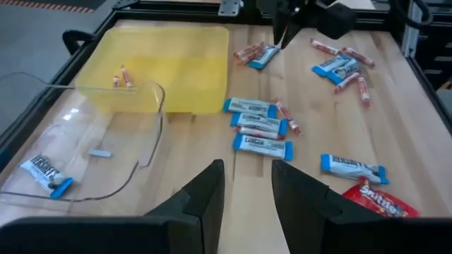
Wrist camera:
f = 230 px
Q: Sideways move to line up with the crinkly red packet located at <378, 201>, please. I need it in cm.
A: The left/right displacement of the crinkly red packet located at <378, 201> relative to the tool tip is 19.2 cm to the right.
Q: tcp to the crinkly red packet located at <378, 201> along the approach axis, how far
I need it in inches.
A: In the gripper's forward direction, the gap from the tips to the crinkly red packet located at <378, 201> measures 6.2 in.
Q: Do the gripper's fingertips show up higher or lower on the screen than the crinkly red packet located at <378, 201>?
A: In the image, the gripper's fingertips appear higher than the crinkly red packet located at <378, 201>.
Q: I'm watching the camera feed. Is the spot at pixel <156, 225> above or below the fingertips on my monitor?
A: In the photo, the spot at pixel <156, 225> is below the fingertips.
